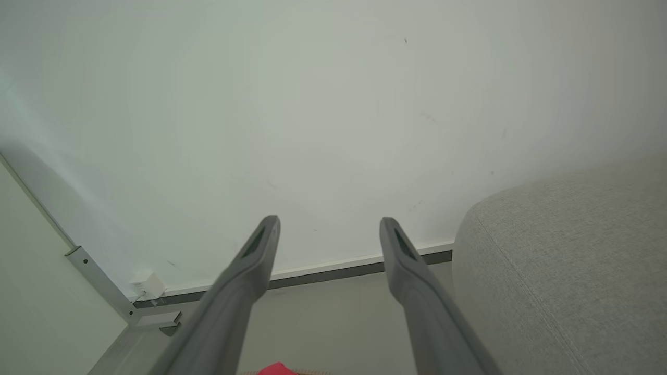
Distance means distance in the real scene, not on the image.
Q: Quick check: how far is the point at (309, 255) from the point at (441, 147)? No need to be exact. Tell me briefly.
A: Around 0.49 metres.
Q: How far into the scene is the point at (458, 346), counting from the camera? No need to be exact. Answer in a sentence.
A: It's 0.06 metres away.
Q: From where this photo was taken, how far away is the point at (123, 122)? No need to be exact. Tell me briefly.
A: Close to 0.66 metres.
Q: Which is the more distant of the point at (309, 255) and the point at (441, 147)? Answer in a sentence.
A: The point at (309, 255) is the farther one.
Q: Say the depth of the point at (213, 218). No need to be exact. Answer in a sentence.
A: It's 0.78 metres away.
